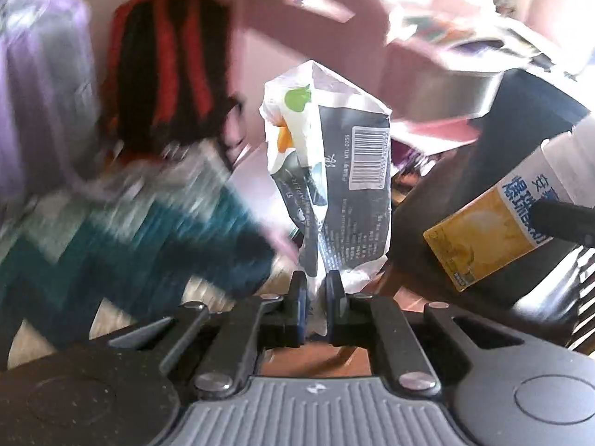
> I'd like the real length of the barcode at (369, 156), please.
2.9 centimeters
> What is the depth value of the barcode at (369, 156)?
16.2 centimeters
